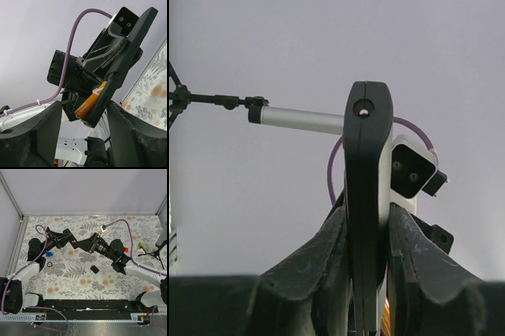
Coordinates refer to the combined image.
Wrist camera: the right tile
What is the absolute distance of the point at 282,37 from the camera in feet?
2.634

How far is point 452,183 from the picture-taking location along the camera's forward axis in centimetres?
90.4

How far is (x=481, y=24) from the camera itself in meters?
0.826

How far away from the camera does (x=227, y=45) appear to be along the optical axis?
31.39 inches

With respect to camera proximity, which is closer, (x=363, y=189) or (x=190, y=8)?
(x=363, y=189)

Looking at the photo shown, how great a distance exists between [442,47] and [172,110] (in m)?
0.582

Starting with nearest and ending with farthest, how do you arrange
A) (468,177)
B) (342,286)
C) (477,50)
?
(342,286) → (477,50) → (468,177)

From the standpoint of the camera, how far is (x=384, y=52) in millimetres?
826

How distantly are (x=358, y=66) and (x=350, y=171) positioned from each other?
767mm

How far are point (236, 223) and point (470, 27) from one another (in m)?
0.716

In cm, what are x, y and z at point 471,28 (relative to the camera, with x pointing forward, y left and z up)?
(82.6, -31.7, 32.9)

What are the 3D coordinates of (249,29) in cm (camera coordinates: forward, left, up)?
(79.5, 18.3, 29.4)

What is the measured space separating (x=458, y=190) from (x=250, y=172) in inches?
20.20

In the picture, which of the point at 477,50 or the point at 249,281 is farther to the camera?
the point at 477,50

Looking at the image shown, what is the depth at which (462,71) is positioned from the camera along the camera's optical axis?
846mm

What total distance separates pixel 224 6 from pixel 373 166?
2.622 feet

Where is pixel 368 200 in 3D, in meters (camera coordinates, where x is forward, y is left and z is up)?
(0.102, -0.009, -0.009)

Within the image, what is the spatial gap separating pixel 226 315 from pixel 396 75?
850 millimetres

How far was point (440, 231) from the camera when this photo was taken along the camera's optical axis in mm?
290

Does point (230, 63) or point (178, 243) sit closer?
point (230, 63)

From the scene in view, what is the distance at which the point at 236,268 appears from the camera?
903 mm

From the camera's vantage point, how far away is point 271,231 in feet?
2.923

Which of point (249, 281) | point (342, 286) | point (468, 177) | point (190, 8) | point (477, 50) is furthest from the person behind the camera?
point (468, 177)
